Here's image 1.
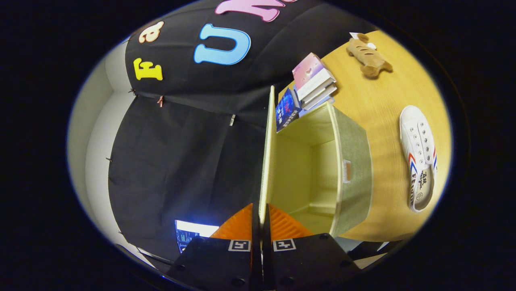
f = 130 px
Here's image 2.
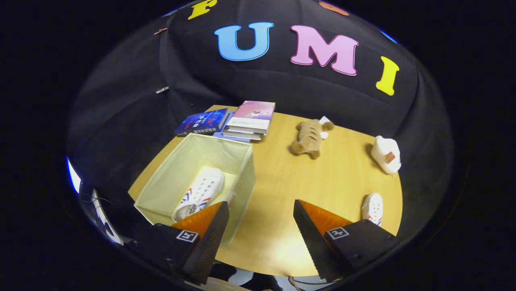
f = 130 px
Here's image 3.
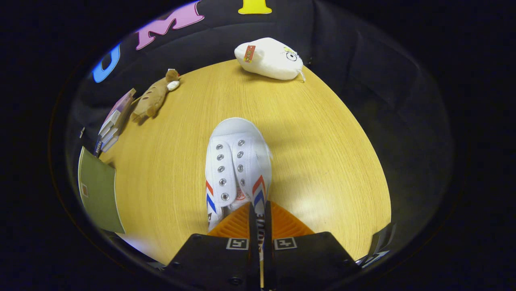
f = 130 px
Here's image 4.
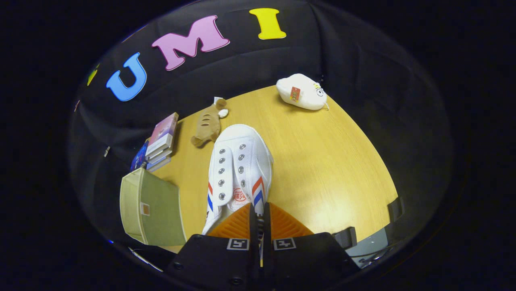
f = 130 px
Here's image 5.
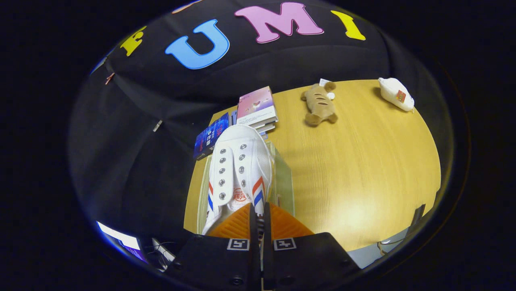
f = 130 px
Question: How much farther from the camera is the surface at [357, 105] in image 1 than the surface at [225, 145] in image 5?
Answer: 122mm.

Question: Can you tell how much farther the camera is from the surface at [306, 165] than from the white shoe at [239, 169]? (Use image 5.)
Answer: 236mm.

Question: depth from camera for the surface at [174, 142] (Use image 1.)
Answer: 860mm.

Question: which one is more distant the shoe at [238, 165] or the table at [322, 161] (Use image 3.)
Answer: The table.

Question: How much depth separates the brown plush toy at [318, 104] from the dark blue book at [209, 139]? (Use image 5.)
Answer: 176mm.

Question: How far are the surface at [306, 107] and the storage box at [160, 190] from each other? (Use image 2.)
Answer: 784mm.

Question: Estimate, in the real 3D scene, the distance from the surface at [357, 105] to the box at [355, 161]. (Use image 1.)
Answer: 239mm.

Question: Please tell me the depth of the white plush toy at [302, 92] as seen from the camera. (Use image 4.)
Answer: 362mm.

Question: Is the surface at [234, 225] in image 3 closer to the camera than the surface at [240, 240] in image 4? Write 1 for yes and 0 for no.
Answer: 0

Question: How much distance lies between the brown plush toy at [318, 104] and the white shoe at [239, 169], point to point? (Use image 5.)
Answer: 408mm.

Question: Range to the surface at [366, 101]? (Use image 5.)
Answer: 396mm.

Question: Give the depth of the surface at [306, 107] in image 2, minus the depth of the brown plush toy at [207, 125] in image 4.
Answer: 229mm.

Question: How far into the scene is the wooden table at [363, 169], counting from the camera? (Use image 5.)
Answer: 293mm.

